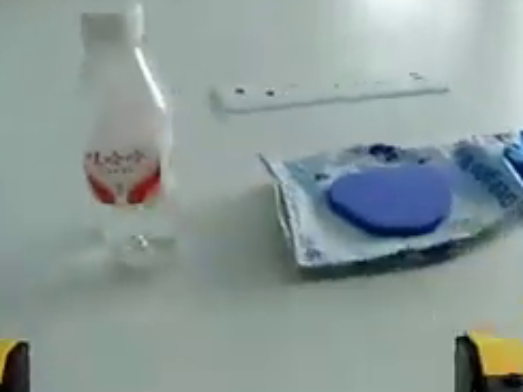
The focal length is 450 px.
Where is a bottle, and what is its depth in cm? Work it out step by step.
Pixel: (131, 118)
Edges: (90, 136), (169, 135)
Size in pixels = sqrt((169 - 90)^2 + (136 - 135)^2) = 79 px
Actual size ≈ 4.3 cm
Depth = focal length * actual size / size in pixels = 450 * 4.3 / 79 = 24.5 cm
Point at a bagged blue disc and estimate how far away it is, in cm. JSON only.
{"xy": [404, 198], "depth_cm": 34.5}
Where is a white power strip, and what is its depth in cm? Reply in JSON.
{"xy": [236, 97], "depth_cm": 48.4}
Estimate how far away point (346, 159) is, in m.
0.383
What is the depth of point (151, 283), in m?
0.287
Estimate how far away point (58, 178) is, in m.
0.370
